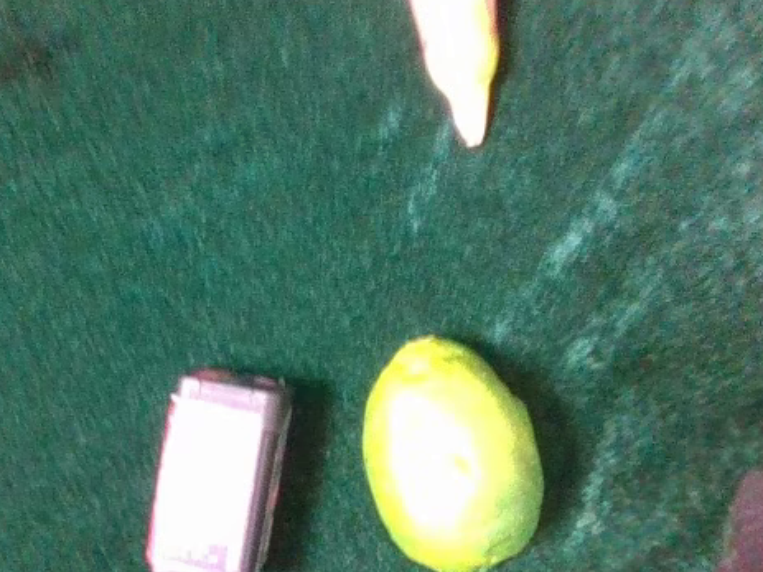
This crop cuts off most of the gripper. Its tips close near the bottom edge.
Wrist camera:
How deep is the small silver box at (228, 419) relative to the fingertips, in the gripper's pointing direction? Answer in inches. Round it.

8in.

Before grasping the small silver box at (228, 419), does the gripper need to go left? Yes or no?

Yes.

